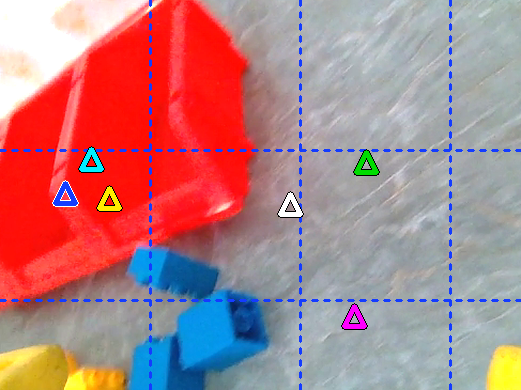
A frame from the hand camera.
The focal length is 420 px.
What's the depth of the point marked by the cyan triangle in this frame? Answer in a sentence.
It's about 31.7 centimetres away.
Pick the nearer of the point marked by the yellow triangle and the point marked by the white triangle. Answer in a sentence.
The point marked by the white triangle is closer to the camera.
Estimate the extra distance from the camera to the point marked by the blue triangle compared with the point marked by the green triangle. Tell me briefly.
Around 4.6 centimetres deeper.
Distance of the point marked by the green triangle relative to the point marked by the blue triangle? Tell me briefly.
Just about 20.4 centimetres.
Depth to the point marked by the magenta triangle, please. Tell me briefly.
Looks like 21.5 centimetres.
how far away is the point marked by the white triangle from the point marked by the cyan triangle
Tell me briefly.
About 15.6 centimetres, straight-line.
